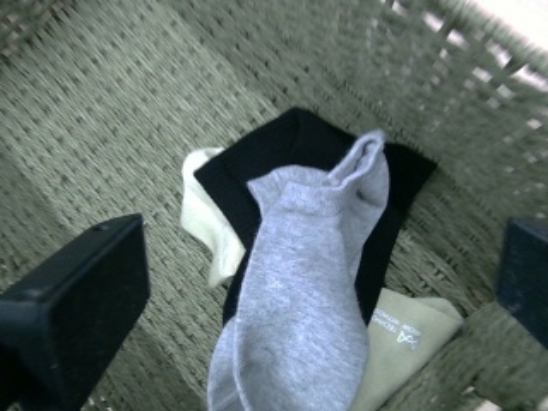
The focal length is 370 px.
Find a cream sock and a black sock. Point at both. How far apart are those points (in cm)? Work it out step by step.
Cream sock: at (204, 223), depth ≈ 23.4 cm
Black sock: at (302, 142), depth ≈ 21.9 cm
Gap in the image plane ≈ 7.7 cm
Depth gap = 23.4 − 21.9 = 1.5 cm
Total distance = √(gap in the image plane² + depth gap²) = √(7.7² + 1.5²) = 7.8 cm
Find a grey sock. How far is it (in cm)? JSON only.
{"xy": [310, 283], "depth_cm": 18.1}
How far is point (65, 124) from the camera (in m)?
0.280
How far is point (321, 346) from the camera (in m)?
0.178
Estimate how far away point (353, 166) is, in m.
0.175
